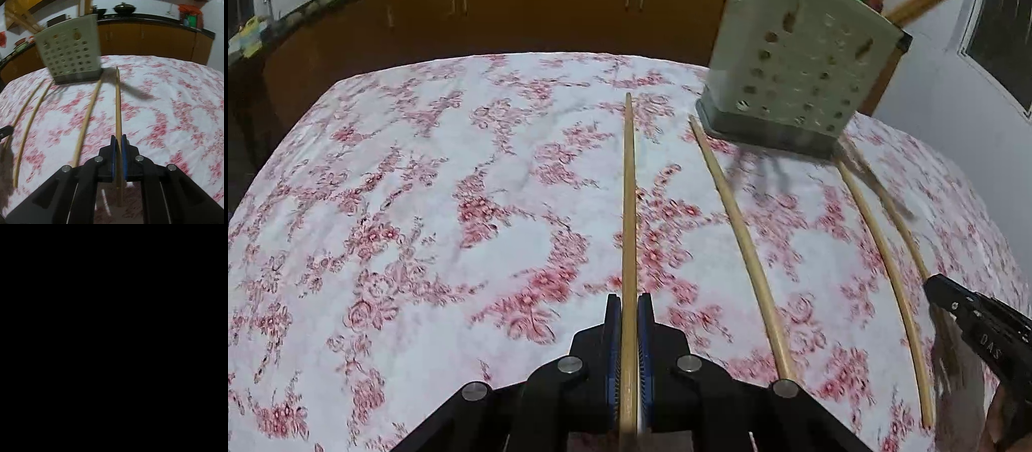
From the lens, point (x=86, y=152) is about 13 centimeters away.
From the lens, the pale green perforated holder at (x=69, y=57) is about 18 centimeters away.
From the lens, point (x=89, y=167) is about 7 centimeters away.
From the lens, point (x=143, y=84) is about 20 centimeters away.
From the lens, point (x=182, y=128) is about 13 centimeters away.
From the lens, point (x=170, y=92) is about 18 centimeters away.
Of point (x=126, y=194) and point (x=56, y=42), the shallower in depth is point (x=126, y=194).
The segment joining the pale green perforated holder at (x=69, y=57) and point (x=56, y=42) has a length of 4 centimeters.
